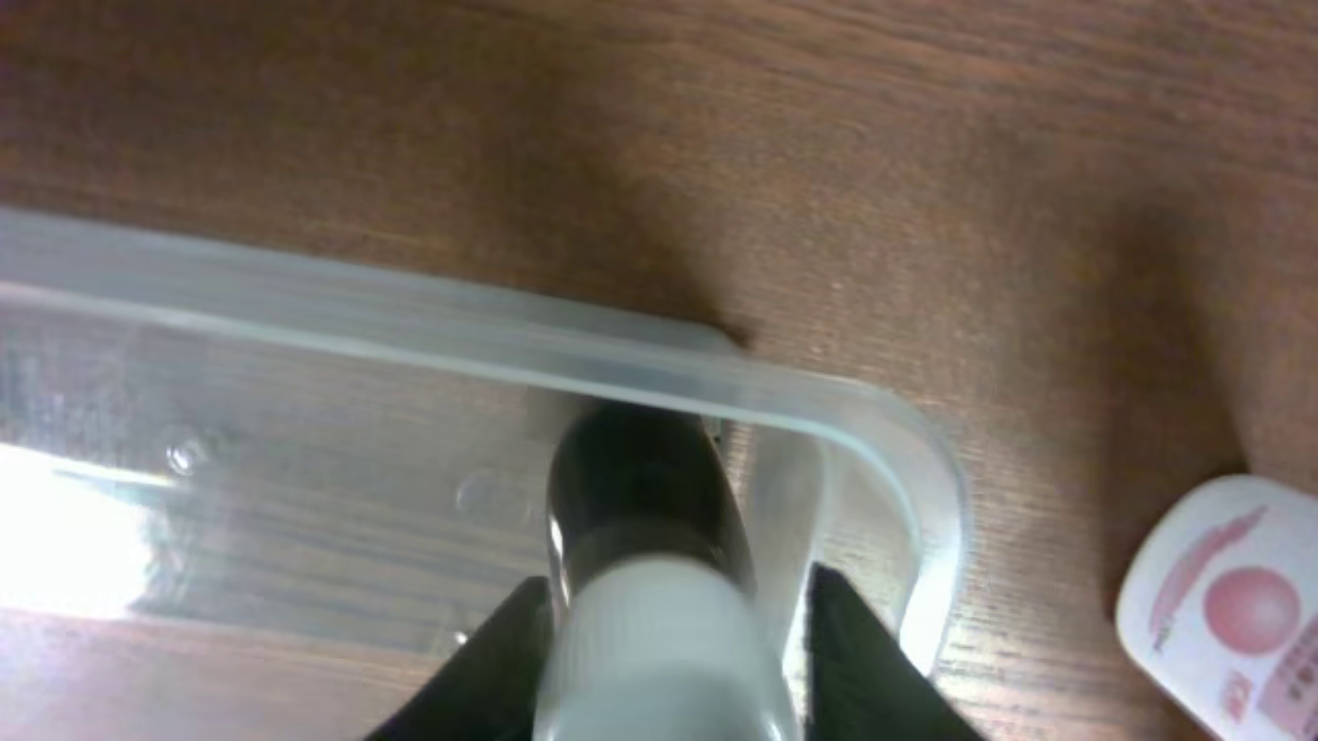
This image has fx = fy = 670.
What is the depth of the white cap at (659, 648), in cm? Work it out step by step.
Real span ~ 2.4 cm
Edges: (552, 648), (769, 648)
Apparent span = 769 - 552 = 217 px
Depth = focal length * real span / apparent span = 670 * 2.4 / 217 = 7.4 cm
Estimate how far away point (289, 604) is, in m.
0.195
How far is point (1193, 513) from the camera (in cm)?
18.5
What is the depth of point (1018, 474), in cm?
19.1
